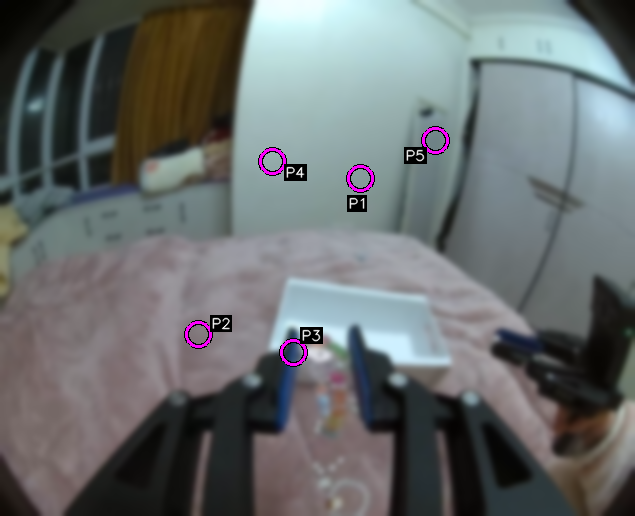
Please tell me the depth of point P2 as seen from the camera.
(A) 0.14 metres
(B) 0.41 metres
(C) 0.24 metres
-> (B)
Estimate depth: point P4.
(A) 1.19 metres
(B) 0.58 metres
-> (A)
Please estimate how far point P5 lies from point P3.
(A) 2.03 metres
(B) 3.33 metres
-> (A)
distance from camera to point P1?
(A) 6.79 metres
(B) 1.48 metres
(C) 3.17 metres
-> (B)
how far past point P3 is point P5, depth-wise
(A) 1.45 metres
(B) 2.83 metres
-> (A)
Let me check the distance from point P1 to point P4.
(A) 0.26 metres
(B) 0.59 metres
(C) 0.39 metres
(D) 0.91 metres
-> (B)
